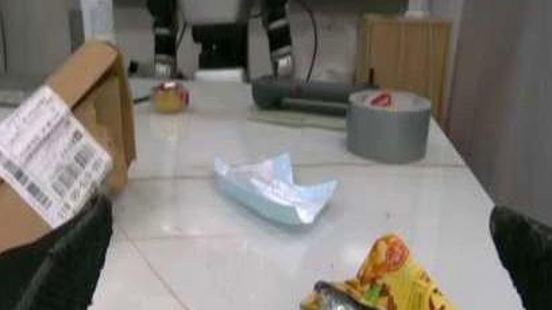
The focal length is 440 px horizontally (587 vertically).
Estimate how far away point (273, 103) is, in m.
0.723
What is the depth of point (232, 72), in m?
1.015
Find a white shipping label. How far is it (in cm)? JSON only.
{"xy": [39, 150], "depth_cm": 34.1}
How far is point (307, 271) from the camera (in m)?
0.336
